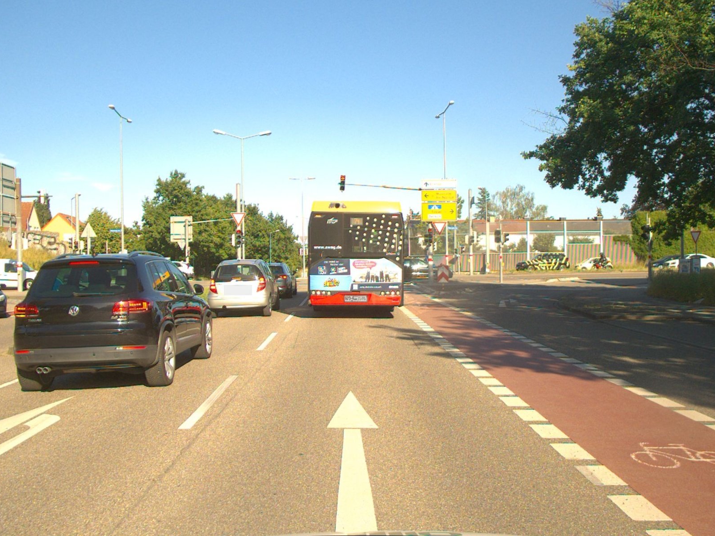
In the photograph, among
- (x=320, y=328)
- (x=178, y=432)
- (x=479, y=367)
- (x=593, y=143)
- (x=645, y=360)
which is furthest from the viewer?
(x=593, y=143)

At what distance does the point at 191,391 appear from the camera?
8783 mm

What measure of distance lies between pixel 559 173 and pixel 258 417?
1937cm

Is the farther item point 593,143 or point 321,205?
point 593,143

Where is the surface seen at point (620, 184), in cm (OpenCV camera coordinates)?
(935, -285, 2557)

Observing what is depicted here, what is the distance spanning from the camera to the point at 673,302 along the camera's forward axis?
22657 mm

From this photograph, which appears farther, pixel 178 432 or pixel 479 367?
pixel 479 367

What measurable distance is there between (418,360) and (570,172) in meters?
13.8

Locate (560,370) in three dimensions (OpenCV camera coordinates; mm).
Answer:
(2936, 1420, 10417)

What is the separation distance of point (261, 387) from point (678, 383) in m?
5.45

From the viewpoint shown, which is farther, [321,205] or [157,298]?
[321,205]

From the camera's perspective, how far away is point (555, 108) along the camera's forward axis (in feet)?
78.2

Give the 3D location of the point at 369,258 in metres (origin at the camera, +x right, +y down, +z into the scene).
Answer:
(0.33, -0.24, 18.96)

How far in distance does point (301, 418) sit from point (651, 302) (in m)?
18.8

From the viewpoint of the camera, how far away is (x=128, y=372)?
8.96 m

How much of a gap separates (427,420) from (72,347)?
13.8 feet

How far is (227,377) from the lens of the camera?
387 inches

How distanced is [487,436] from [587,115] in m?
16.1

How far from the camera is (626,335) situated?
1555 cm

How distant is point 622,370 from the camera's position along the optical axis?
10.5m

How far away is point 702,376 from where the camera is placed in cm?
1003

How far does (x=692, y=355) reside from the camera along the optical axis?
1232 cm

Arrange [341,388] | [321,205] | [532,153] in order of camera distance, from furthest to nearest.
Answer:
[532,153]
[321,205]
[341,388]
